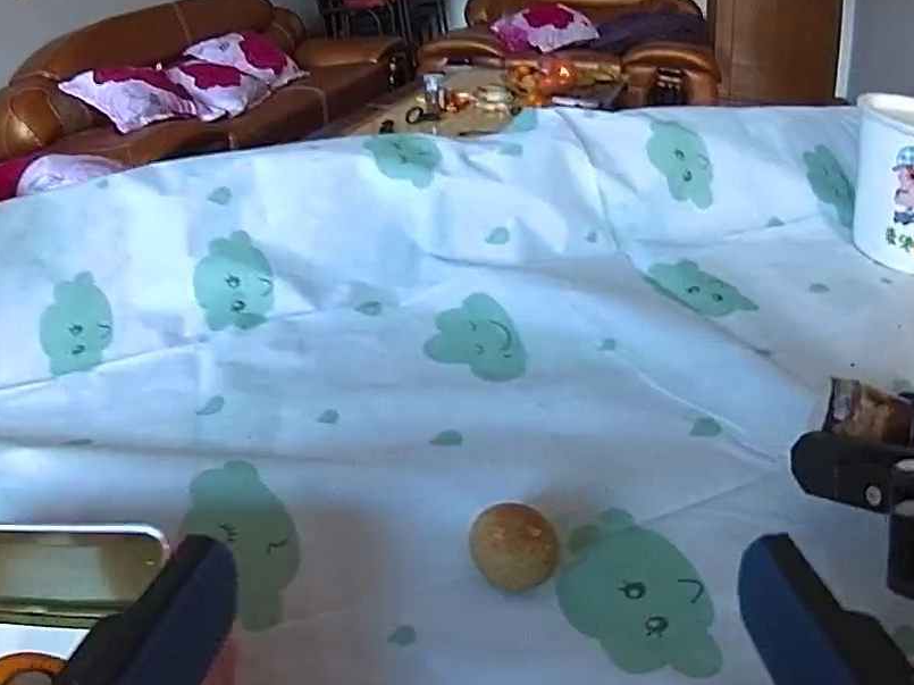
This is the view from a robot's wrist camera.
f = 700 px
width across the small round brown fruit near (514, 549) (centimetres) ... 2.6
